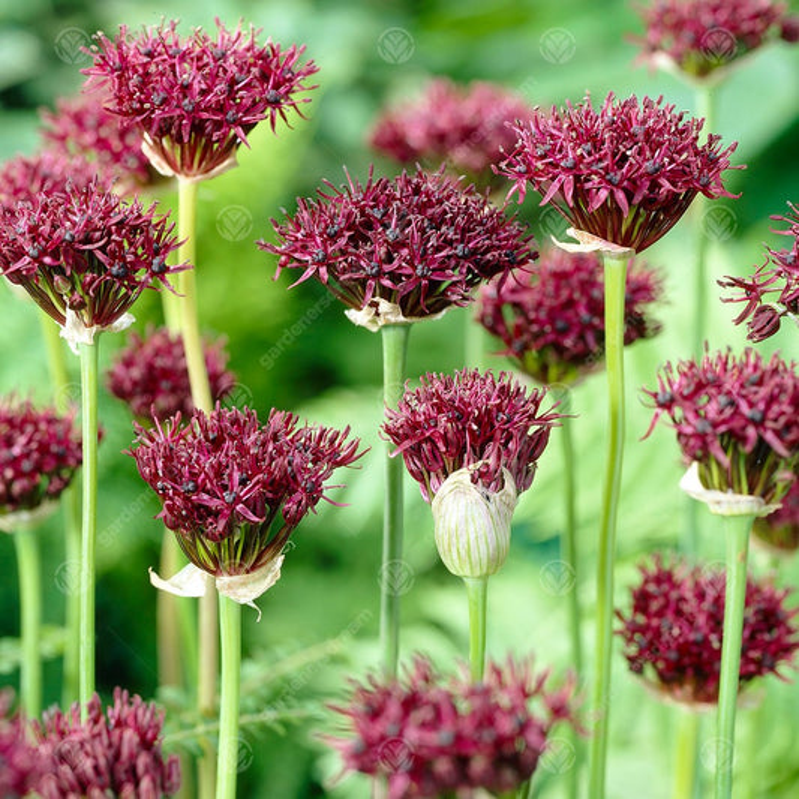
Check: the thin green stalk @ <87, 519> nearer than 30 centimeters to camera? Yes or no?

no

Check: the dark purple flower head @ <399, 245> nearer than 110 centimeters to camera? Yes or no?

yes

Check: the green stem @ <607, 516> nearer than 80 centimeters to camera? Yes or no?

yes

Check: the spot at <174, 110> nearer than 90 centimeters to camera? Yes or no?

yes

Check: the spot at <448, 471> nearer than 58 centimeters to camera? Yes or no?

yes

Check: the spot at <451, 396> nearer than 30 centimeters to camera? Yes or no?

no

